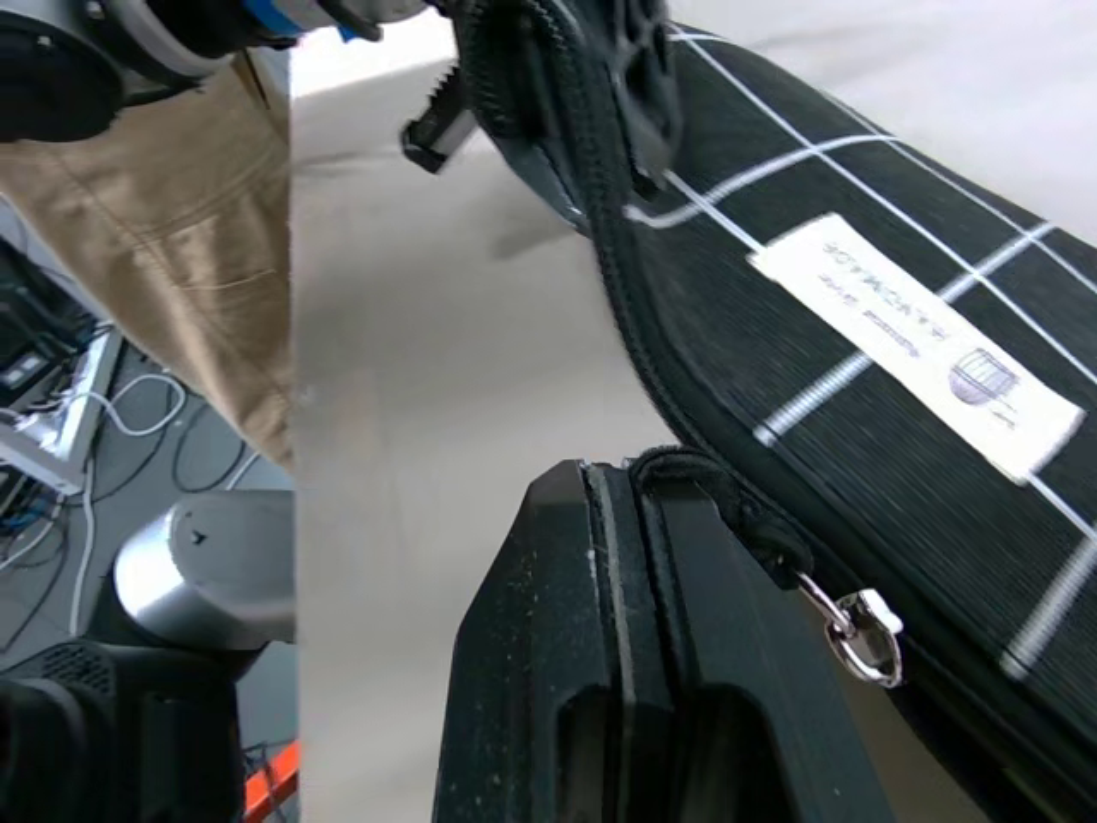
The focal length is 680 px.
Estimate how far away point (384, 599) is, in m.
0.170
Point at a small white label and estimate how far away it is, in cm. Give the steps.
Pixel: (916, 345)
Edge pixels: (784, 235), (1057, 453)
Span in the image = √((1057 - 784)² + (453 - 235)²) = 349 px
Actual span ≈ 6.0 cm
Depth = focal length · actual span / span in the image = 680 · 6.0 / 349 = 11.7 cm
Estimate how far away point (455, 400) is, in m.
0.203
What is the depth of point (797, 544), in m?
0.094
